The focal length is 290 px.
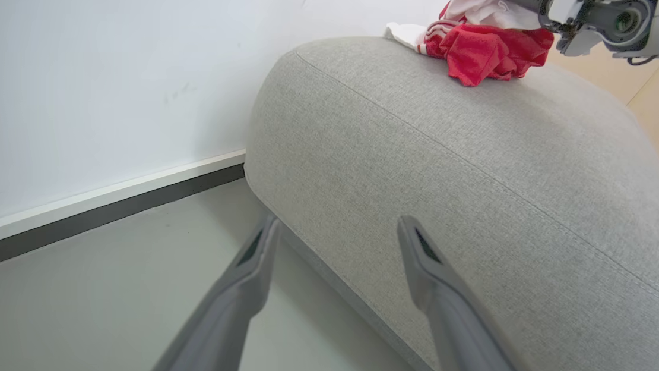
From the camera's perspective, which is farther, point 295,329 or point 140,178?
point 140,178

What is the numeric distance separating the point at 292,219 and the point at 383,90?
216 millimetres

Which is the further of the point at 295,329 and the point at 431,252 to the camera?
the point at 295,329

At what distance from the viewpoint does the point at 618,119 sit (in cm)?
41.7

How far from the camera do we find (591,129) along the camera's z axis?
1.140ft

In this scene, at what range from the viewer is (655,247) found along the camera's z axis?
0.23 m

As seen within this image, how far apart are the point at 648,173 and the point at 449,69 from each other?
0.25m

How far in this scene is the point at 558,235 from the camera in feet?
0.79

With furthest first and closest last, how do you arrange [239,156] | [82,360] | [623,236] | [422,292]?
[239,156]
[82,360]
[623,236]
[422,292]

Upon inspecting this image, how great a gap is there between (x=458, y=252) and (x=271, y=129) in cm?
27.7

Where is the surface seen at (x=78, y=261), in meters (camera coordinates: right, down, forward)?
(-0.380, 0.115, 0.425)

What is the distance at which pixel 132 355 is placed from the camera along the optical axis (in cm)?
35.2

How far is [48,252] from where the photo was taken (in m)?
0.42

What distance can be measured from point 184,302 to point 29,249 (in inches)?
9.72

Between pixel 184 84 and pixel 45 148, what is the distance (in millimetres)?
201

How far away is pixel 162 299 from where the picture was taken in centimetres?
41.7

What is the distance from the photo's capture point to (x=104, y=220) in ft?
1.57

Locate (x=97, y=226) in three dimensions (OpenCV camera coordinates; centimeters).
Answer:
(-38.9, 6.9, 47.7)

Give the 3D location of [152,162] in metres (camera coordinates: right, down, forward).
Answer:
(-0.299, -0.039, 0.493)

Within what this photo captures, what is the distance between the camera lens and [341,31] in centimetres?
63.6

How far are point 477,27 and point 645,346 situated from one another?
0.35 meters

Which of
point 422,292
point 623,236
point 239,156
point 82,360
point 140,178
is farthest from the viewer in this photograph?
point 239,156

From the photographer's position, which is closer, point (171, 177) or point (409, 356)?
point (409, 356)
